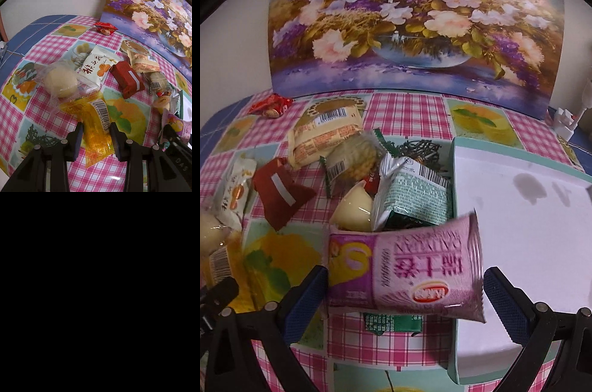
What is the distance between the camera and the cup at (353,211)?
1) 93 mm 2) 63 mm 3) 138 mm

3) 138 mm

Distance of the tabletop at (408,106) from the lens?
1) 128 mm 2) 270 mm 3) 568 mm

2) 270 mm

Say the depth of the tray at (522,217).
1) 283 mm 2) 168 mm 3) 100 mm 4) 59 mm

2) 168 mm

